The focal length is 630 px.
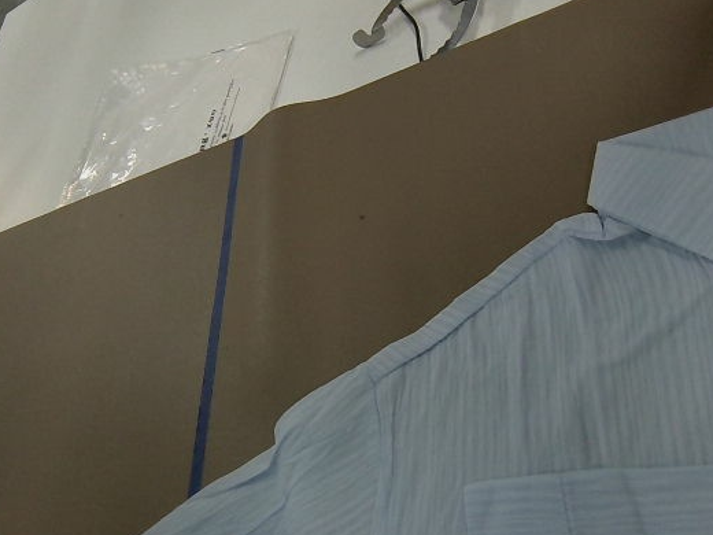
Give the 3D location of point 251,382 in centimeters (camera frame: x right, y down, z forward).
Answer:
(-6.9, 7.6, 41.7)

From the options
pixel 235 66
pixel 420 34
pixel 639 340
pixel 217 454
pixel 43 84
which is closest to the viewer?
pixel 639 340

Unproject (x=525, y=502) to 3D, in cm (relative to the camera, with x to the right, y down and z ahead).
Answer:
(8.0, 11.2, 29.7)

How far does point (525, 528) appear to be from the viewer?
0.956 feet

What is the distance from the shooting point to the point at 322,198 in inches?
17.91

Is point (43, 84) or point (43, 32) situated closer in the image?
point (43, 84)

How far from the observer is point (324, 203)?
45.2cm

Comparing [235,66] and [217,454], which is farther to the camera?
[235,66]

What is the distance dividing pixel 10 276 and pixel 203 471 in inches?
14.22

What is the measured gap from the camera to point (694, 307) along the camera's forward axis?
0.966 ft

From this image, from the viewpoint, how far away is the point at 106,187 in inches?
31.96

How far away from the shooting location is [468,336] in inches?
13.78

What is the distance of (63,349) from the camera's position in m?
0.54

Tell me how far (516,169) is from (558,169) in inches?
1.01

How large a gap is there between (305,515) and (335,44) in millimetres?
511

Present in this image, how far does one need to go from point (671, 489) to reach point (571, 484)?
1.66 inches

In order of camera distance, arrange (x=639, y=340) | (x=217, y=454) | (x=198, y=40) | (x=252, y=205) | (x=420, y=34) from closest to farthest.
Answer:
(x=639, y=340)
(x=217, y=454)
(x=252, y=205)
(x=420, y=34)
(x=198, y=40)

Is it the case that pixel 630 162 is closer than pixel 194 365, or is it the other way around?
pixel 630 162

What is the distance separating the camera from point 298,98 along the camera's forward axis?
69.0 cm

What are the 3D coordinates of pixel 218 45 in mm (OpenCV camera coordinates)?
(-175, -281, 816)

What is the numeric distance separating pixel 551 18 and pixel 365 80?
26.3 centimetres

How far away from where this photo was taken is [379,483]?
33.9 centimetres

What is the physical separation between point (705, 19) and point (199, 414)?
391mm
